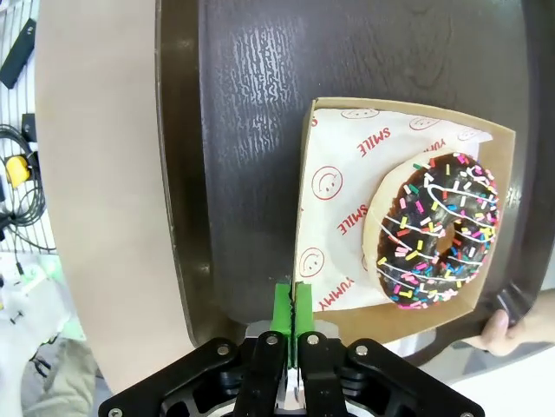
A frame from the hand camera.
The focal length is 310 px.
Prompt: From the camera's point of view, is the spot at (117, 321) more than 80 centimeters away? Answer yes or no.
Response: no

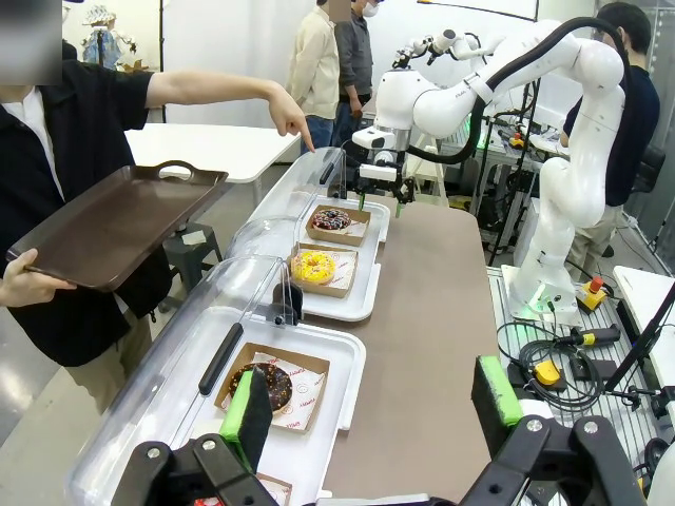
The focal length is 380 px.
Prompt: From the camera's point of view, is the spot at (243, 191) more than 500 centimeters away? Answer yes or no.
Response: no

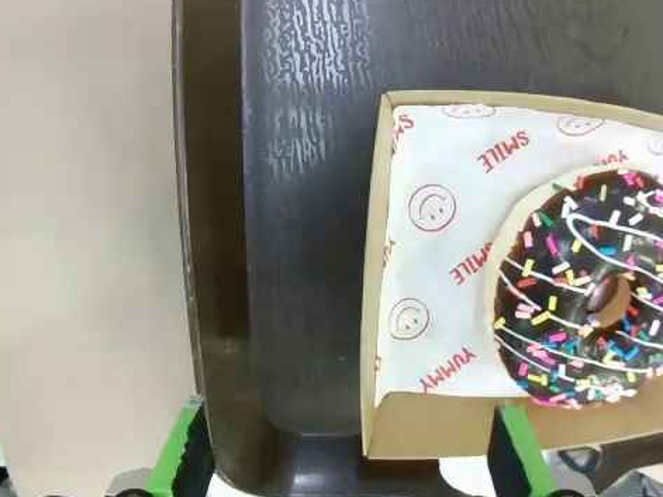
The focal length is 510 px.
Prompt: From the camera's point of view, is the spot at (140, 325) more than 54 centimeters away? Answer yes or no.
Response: no

